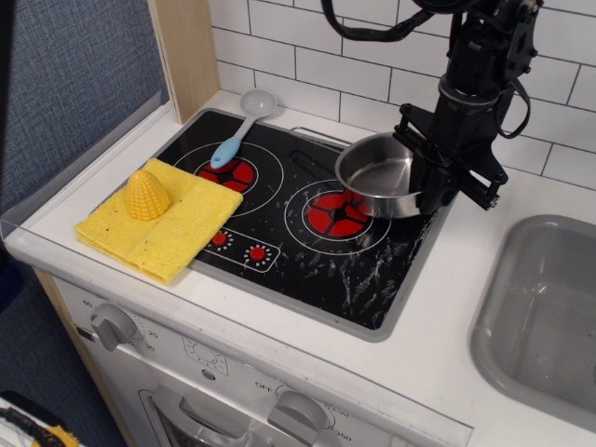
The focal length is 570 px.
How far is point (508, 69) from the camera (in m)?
0.35
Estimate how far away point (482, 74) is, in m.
0.36
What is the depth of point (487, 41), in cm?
35.4
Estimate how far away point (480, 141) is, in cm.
40.9
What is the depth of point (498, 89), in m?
0.38
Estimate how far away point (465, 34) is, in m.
0.36
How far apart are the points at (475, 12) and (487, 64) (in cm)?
5.7
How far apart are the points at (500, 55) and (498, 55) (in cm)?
0.3
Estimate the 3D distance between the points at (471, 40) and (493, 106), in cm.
5.4
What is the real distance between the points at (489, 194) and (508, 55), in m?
0.10
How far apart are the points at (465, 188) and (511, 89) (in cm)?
7.5
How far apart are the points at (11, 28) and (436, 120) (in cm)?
32.3
